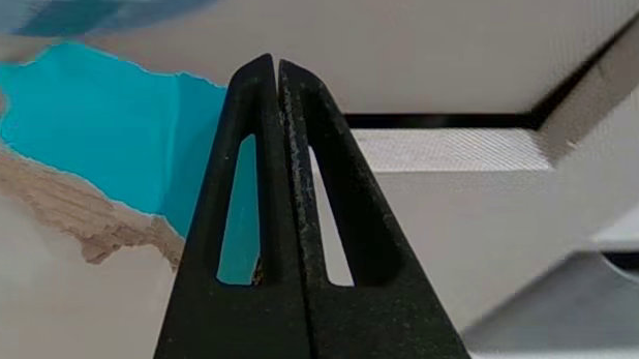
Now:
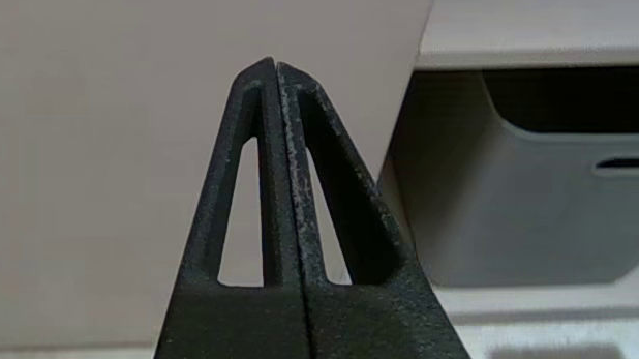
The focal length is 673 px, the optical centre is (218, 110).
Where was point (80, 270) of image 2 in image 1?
out of view
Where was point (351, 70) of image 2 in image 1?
[470, 269]
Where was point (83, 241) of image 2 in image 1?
out of view
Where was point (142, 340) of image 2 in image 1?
out of view
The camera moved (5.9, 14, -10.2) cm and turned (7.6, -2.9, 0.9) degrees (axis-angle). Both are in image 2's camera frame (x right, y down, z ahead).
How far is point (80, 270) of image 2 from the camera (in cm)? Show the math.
Match in image 1: out of view, so can't triangulate
Depth ≈ 59.6 cm
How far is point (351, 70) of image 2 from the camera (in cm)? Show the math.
Match in image 1: (470, 269)
Lens distortion: small
Without the rotation = (470, 269) rotated by (-7.6, 2.9, -0.9) degrees = (525, 367)
Shift in y = 367 - 70 = 297 px
Pixels from centre = 367 - 110 = 257 px
Depth = (focal length * move down - pixels from centre * move ahead) / shift = (673 * 14 - 257 * (-10.2)) / 297 = (9422 - (-2621.4)) / 297 = 12043.4 / 297 = 40.6 cm
